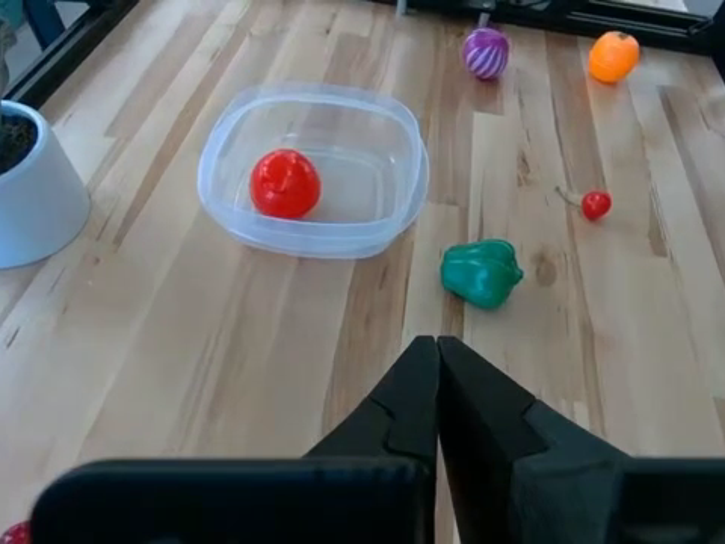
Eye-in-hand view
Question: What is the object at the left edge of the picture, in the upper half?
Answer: It is a white pot with dark soil in it.

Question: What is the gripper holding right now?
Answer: Nothing; it is empty.

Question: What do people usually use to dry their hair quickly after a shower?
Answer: A hair dryer

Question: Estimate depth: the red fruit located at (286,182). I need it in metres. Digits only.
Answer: 0.376

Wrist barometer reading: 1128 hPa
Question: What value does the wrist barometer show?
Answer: 1128 hPa

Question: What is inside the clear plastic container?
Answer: A round, shiny red toy fruit or vegetable is inside the container.

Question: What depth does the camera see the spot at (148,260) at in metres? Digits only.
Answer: 0.379

